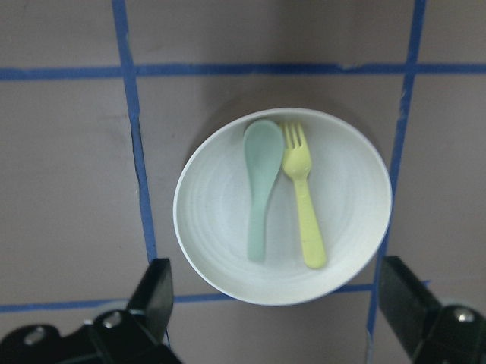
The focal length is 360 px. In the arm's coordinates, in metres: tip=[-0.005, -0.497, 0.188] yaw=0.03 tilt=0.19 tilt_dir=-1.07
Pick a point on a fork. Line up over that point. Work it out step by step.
Fork: pixel (296, 162)
Spot straight below the gripper: (250, 158)
Error right in the image ≈ 0.040 m
Error up in the image ≈ -0.004 m
Image right, in the arm's axes = (cos(yaw), sin(yaw)) = (cos(0.03), sin(0.03)) = (1.000, 0.030)
Image up, in the arm's axes = (-sin(yaw), cos(yaw)) = (-0.030, 1.000)
Move = error right × image right + error up × image up = 0.040 × (1.000, 0.030) + (-0.004) × (-0.030, 1.000) = (0.040, -0.003) m
New position = tip + move = (-0.005, -0.497) + (0.040, -0.003) = (0.035, -0.500) m
Distance to move = √(0.040² + (-0.003)²) = 0.040 m
Already lined up (within 0.02 m)? 0.040 ≥ 0.02, so no
